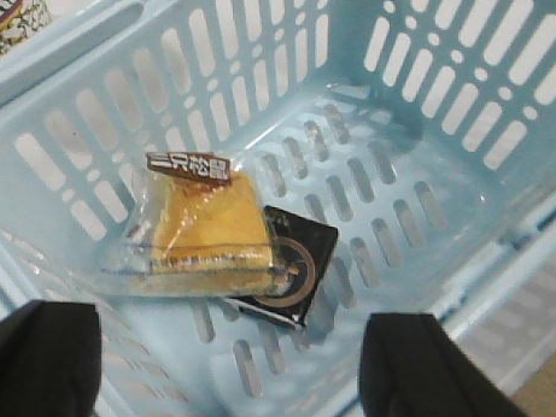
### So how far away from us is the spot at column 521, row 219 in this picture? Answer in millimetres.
241 mm.

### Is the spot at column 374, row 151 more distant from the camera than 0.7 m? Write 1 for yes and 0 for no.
0

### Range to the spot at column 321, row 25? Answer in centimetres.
42.2 cm.

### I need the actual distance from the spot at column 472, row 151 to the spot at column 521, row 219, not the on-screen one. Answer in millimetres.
196 mm.

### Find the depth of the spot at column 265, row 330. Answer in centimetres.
39.7 cm.

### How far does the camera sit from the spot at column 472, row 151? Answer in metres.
0.427 m.

